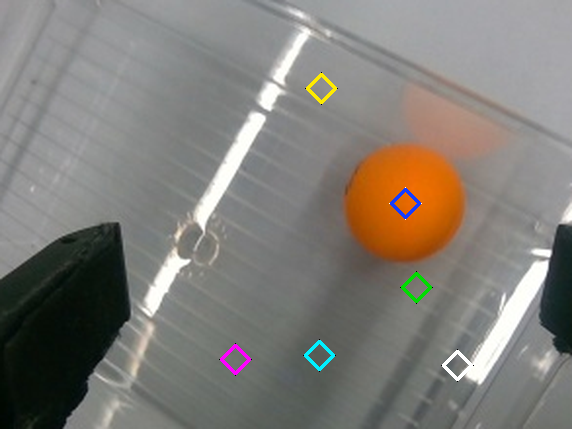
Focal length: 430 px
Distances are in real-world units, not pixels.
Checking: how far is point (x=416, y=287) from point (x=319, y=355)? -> 0.050 metres.
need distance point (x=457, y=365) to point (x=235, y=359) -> 0.094 metres.
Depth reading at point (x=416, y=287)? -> 0.172 metres.
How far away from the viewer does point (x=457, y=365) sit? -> 0.169 metres.
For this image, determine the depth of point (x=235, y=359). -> 0.188 metres.
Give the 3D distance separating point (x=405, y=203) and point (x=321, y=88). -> 0.074 metres.
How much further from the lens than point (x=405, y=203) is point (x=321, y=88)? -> 0.049 metres.
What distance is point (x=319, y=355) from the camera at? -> 0.180 metres.
